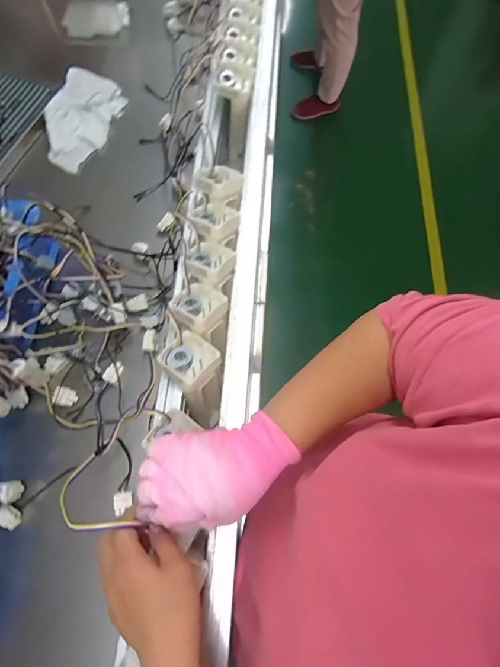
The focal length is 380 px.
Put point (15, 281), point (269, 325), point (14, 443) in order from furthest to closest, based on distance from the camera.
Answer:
point (269, 325)
point (14, 443)
point (15, 281)

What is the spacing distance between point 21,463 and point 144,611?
0.37 m

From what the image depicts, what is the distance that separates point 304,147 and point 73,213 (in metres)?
1.52

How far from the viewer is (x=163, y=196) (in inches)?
28.44

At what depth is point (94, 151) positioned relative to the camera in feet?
2.40

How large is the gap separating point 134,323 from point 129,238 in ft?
0.70

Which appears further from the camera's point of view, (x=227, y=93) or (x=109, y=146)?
(x=109, y=146)

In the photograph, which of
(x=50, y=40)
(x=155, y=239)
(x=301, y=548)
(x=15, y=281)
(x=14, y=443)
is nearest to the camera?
(x=301, y=548)

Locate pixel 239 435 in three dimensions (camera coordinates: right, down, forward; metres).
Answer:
(-0.010, 0.090, 0.330)

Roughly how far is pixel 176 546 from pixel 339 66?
1.90m

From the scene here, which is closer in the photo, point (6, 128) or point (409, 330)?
point (409, 330)

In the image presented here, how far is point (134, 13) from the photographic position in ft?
3.09

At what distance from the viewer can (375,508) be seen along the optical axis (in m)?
0.24

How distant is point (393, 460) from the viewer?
23.8cm

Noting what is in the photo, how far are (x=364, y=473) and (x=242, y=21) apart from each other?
28.43 inches

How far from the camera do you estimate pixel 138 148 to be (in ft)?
2.46

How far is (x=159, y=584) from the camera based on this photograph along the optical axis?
0.946 ft

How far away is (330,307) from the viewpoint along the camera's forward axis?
6.876 ft

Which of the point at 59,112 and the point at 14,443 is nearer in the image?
the point at 14,443

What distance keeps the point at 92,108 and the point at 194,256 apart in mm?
532

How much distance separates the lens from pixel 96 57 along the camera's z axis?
2.903ft

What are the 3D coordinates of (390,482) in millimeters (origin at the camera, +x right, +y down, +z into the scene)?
(88, 94, 236)

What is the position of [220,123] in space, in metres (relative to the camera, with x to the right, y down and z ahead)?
(-0.047, -0.340, 0.607)
